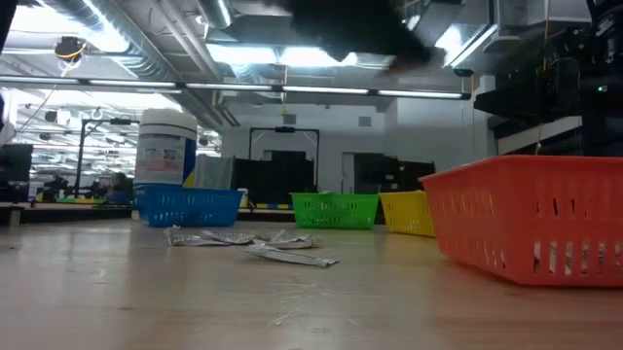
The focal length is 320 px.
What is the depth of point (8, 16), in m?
0.38
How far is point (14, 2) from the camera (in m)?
0.38
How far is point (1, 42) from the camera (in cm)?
37.7
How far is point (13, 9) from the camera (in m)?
0.38
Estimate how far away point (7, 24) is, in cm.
37.7
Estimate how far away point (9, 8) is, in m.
0.37
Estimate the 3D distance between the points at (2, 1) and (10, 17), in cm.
1.6
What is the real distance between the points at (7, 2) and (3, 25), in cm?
2.7
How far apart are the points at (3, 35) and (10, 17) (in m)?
0.02
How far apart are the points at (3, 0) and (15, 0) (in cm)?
1.1
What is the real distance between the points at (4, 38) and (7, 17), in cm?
2.4
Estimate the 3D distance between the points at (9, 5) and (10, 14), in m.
0.009
